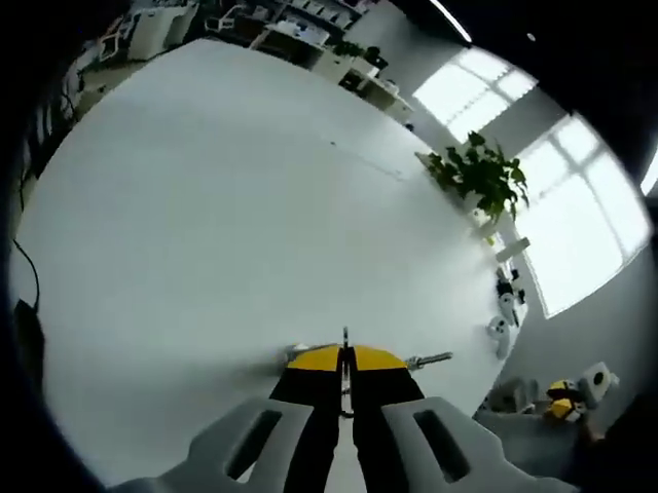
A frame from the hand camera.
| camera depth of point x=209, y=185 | 8 inches |
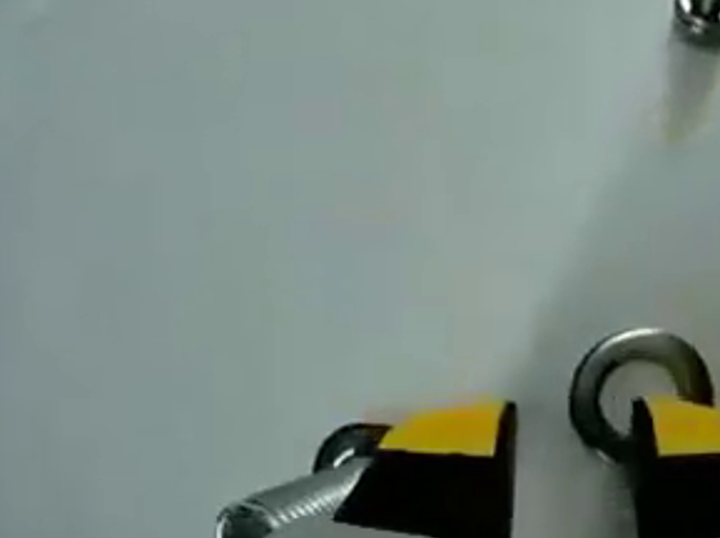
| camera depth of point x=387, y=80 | 6 inches |
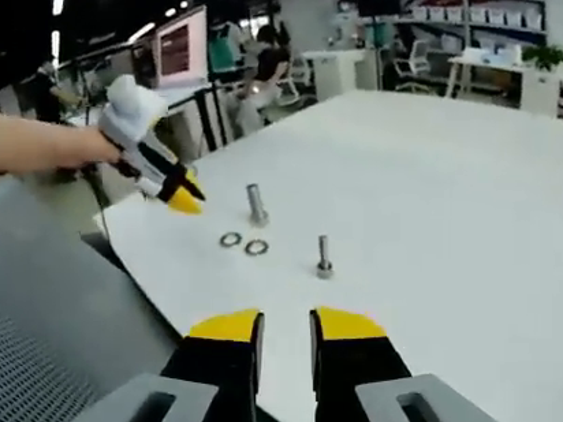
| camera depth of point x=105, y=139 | 12 inches |
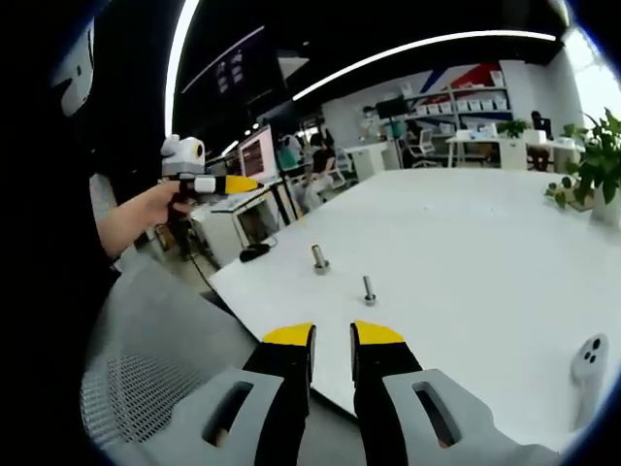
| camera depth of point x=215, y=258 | 81 inches |
